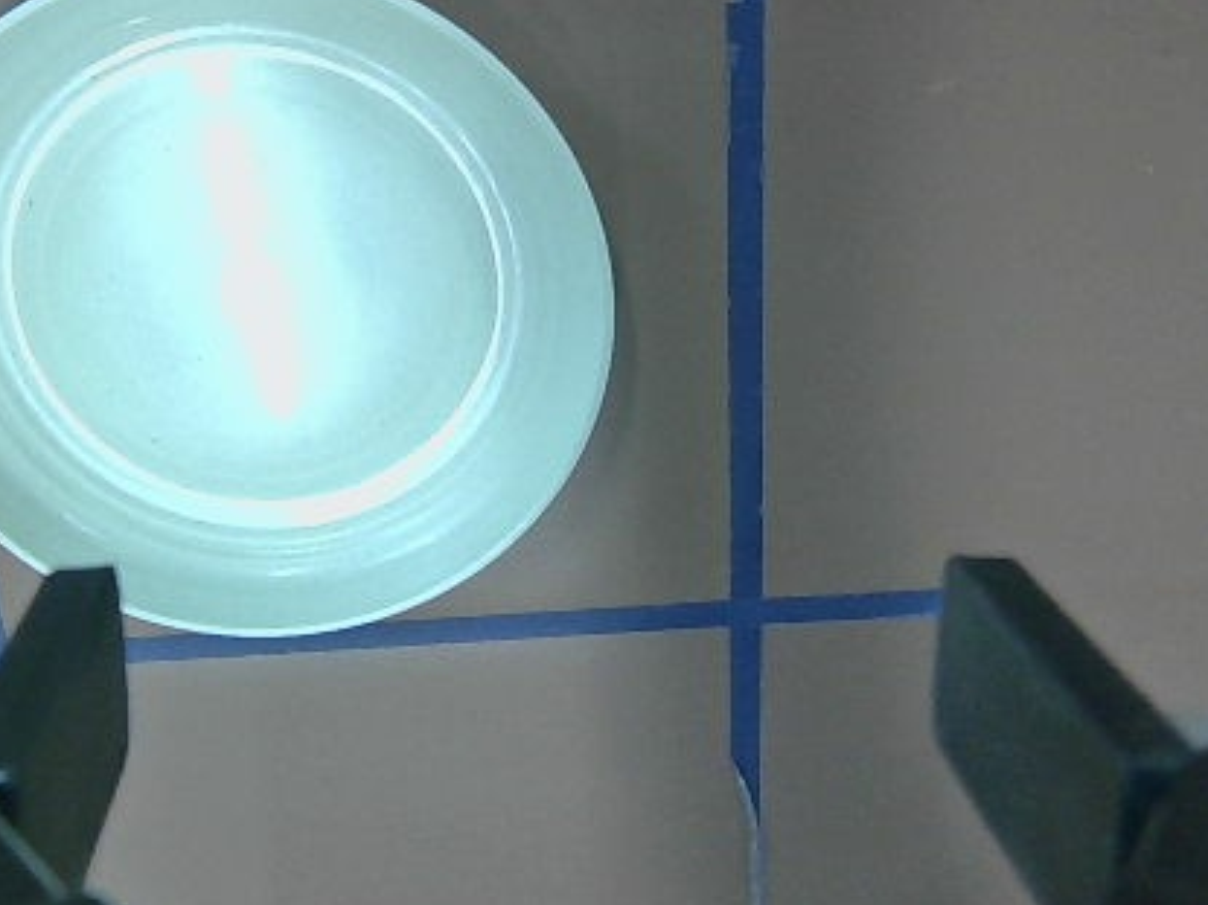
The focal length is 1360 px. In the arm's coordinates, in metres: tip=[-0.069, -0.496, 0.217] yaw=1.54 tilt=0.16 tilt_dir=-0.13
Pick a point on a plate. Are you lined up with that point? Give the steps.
Plate: at (243, 289)
Where the gripper would land: (503, 134)
Offset right in the picture ~ -0.072 m
Offset up in the picture ~ -0.047 m
Picture right, in the arm's axes = (cos(yaw), sin(yaw)) = (cos(1.54), sin(1.54)) = (0.031, 1.000)
Picture up, in the arm's axes = (-sin(yaw), cos(yaw)) = (-1.000, 0.031)
Move = offset right * picture right + offset up * picture up = -0.072 * (0.031, 1.000) + (-0.047) * (-1.000, 0.031) = (0.045, -0.073) m
Target = tip + move = (-0.069, -0.496) + (0.045, -0.073) = (-0.024, -0.569) m
Distance to move = sqrt(0.045**2 + (-0.073)**2) = 0.086 m
Lined up (within 0.02 m)? 0.086 >= 0.02, so no
